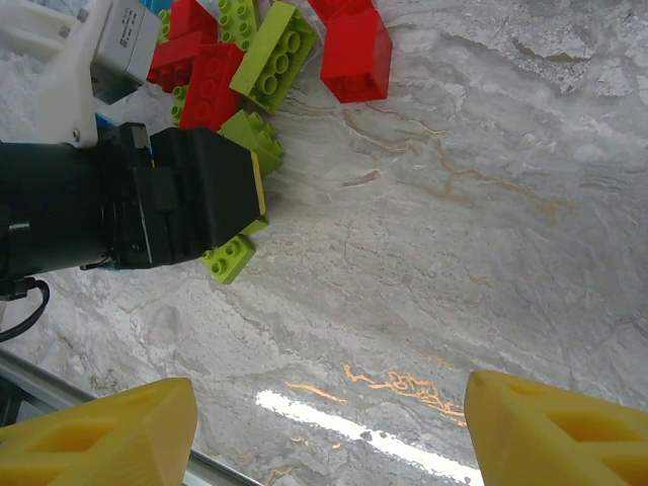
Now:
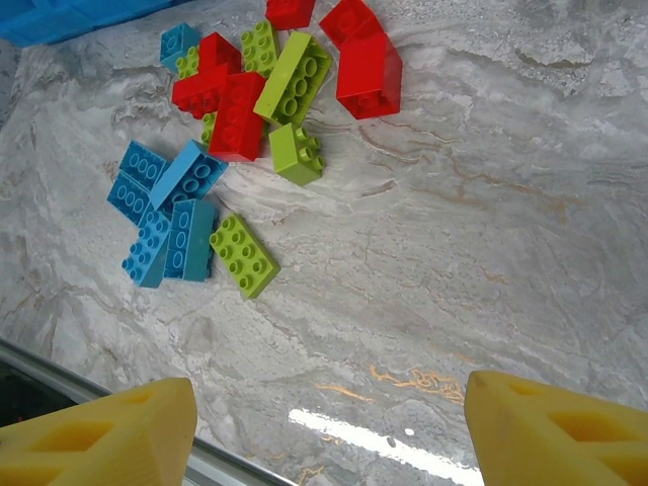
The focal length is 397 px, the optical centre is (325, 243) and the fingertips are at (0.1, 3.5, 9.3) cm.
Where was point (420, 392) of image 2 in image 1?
[396, 395]
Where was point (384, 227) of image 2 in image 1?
[365, 220]
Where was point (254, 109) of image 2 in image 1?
[230, 85]
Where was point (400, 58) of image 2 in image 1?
[390, 39]
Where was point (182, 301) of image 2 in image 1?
[146, 288]
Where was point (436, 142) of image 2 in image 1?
[425, 132]
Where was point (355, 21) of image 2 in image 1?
out of view
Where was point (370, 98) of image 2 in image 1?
[356, 81]
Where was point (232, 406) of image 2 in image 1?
[197, 402]
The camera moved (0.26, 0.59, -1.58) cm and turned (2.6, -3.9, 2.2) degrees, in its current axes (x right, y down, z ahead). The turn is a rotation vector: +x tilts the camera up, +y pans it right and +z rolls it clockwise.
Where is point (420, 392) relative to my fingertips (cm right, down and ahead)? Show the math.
In image 1: (396, 395)
Lens distortion: small
With the camera's turn undone = (396, 395) rotated by (-2.6, 3.9, -2.2) degrees = (432, 415)
Shift in y = 415 - 392 = 23 px
Pixels from centre = 415 - 243 = 172 px
Depth = (focal length * move down - pixels from centre * move ahead) / shift = (397 * 0.59 - 172 * (-1.58)) / 23 = (234.23 - (-271.76)) / 23 = 505.99 / 23 = 22.0 cm
Right of the camera = (x - centre x) * depth / focal length = (420 - 325) * 22.0 / 397 = 5.3 cm
Down from the camera = (y - centre y) * depth / focal length = (392 - 243) * 22.0 / 397 = 8.3 cm
Offset = (right, down, depth) - fingertips = (5.3, 8.3, 22.0) - (0.1, 3.5, 9.3) = (5.2, 4.8, 12.7) cm
If I closed now, would that point be between the fingertips? no
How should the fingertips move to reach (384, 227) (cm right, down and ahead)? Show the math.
In image 1: (365, 220)
Lens distortion: small
With the camera's turn undone = (365, 220) rotated by (-2.6, 3.9, -2.2) degrees = (392, 236)
Shift in y = 236 - 227 = 9 px, too small to triangulate
Depth ≈ 25.2 cm
Right of the camera = (x - centre x) * depth / focal length = (384 - 325) * 25.2 / 397 = 3.7 cm
Down from the camera = (y - centre y) * depth / focal length = (227 - 243) * 25.2 / 397 = -1.0 cm
Offset = (right, down, depth) - fingertips = (3.7, -1.0, 25.2) - (0.1, 3.5, 9.3) = (3.6, -4.5, 15.9) cm
If I closed now, would that point be between the fingertips? no
